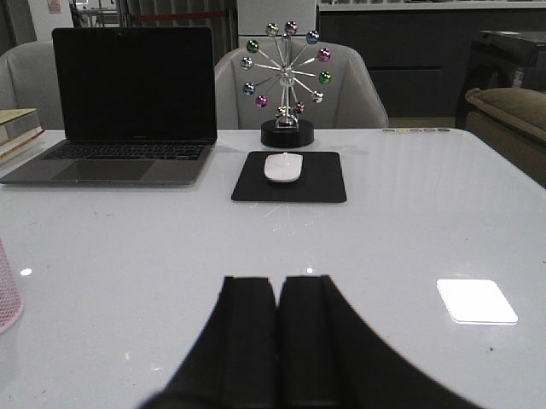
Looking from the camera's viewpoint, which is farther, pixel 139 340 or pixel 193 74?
pixel 193 74

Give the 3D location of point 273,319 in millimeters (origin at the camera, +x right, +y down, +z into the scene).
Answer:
(1, 29, 98)

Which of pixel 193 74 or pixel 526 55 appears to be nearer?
pixel 193 74

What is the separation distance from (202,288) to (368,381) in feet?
1.157

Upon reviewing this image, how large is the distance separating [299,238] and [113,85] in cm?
51.3

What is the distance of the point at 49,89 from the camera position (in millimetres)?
1169

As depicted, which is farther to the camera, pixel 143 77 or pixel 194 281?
pixel 143 77

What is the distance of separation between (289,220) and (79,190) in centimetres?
32.6

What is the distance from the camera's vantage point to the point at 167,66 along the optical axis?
2.554 ft

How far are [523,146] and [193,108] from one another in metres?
1.002

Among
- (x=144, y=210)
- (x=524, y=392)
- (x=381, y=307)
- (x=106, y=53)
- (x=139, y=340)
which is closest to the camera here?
(x=524, y=392)

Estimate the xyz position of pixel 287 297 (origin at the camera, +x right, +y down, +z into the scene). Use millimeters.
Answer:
(5, 26, 107)

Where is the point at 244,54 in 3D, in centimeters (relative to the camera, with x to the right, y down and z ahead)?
(-6.2, -33.7, 101.6)

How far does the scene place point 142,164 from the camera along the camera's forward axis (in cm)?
69.6

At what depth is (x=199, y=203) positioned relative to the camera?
58.5 cm

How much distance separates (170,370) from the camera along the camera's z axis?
32.5 cm

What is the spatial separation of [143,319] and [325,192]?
0.317 meters

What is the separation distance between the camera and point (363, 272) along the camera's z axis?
432 millimetres

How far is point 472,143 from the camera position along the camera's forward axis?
0.784m

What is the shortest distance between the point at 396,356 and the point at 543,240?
1.597ft

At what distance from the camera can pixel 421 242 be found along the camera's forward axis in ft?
1.580

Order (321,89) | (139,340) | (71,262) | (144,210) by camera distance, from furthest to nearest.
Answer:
(321,89)
(144,210)
(71,262)
(139,340)

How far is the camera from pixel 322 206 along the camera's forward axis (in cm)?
56.6
